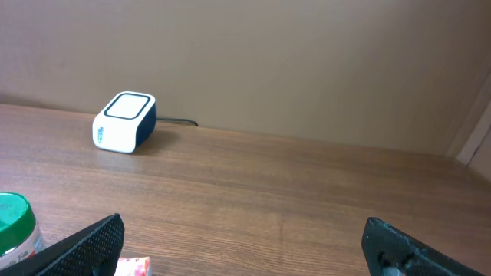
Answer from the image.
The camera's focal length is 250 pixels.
Does aligning the hand with the green bottle cap involve moving right?
Answer: Nope.
To reach the container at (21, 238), how far do I go left or right, up or down, forward or back? Give it in mm. A rough figure will do. Reply in plain English.
Answer: Measured from the fingertips in the gripper frame, the container lies 194 millimeters to the left, 99 millimeters down and 86 millimeters forward.
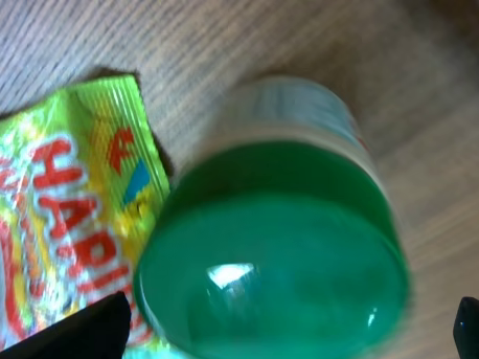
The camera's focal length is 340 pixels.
Does aligning the hand with the candy bag at (66, 187) involve moving right?
Answer: Nope.
To reach the container at (272, 276), how far do I go left or right, up or down, forward or back? Give it in mm. A rough figure will do. Reply in plain English.
Answer: Measured from the fingertips in the gripper frame, the container at (272, 276) lies 4 millimeters to the left, 23 millimeters up and 13 millimeters back.
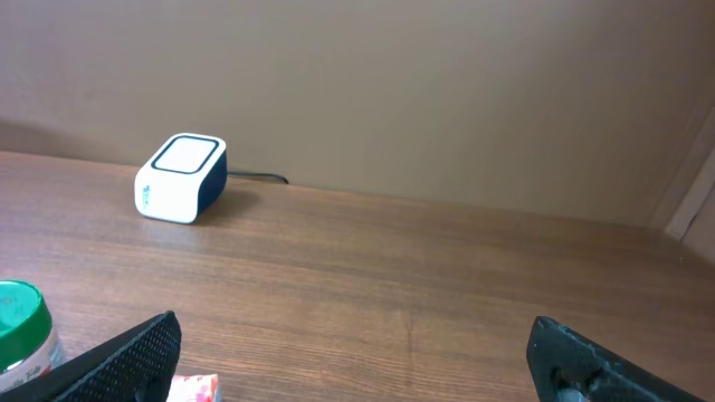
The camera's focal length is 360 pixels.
Does aligning the hand with the green bottle cap involve moving right?
Answer: Nope.
To reach the container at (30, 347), how far do I go left or right, up or down, forward or back? Give it in mm. A rough figure will do. Reply in plain English.
Answer: Measured from the fingertips in the gripper frame, the container lies 194 millimeters to the left, 99 millimeters down and 86 millimeters forward.
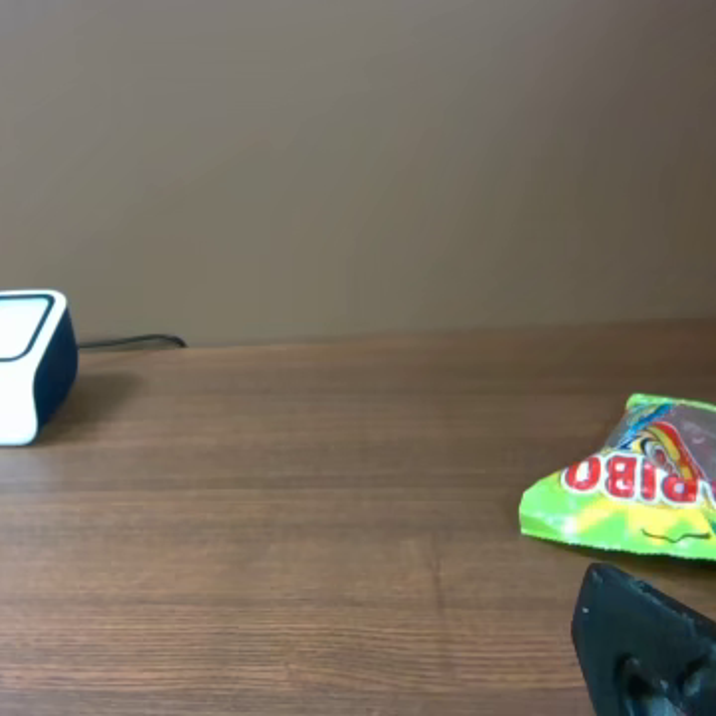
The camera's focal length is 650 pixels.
Does aligning the hand with the candy bag at (715, 484) involve moving right?
Answer: Yep.
